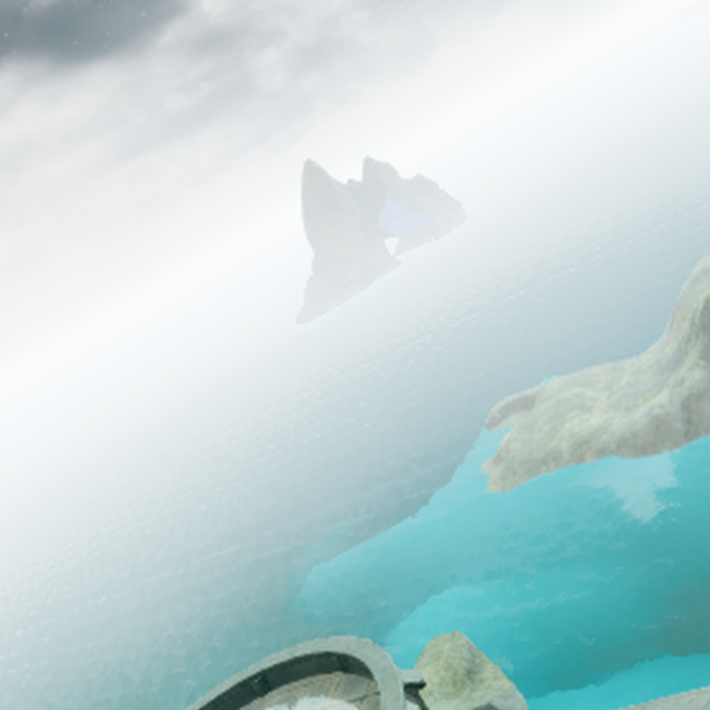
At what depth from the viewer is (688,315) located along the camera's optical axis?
203 feet

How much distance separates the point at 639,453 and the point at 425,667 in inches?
857

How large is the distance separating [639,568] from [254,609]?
42.1m

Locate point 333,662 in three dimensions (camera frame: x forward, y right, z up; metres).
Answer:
(30.44, -0.52, -10.37)

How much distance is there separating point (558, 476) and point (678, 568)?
1221cm

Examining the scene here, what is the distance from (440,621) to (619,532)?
12408 millimetres

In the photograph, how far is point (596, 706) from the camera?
38.6 m

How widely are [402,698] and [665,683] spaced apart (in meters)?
18.8

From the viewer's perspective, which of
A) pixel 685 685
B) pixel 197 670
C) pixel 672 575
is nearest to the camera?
pixel 685 685

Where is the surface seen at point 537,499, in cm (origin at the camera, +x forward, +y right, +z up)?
(5843, 1314, -967)

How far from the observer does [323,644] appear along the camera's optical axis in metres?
30.6

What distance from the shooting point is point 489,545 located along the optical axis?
58456 millimetres

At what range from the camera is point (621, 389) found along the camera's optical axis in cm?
6211

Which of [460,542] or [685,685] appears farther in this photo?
[460,542]

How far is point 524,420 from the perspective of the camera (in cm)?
6946

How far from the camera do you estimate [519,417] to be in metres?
70.5

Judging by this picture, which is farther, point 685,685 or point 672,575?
point 672,575

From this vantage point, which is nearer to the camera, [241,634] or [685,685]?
[685,685]

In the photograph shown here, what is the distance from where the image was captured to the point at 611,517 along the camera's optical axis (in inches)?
2104

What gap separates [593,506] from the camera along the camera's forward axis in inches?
2159

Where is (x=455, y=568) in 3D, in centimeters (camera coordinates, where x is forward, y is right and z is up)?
(5908, 740, -1428)

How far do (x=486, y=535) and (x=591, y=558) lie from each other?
9.42 meters

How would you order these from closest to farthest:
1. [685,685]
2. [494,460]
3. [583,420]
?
1. [685,685]
2. [583,420]
3. [494,460]
